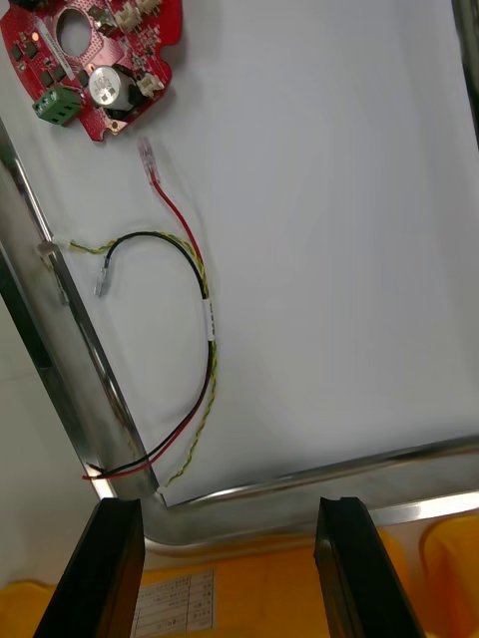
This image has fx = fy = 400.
From the lens, the point at (288, 478) is about 0.232 m away.
The point at (450, 450) has a depth from the camera of 0.213 m.
In the comparison between the point at (160, 274) and the point at (154, 65), the closer to the camera is the point at (154, 65).
From the look of it, the point at (135, 403) is 0.232 m from the camera.
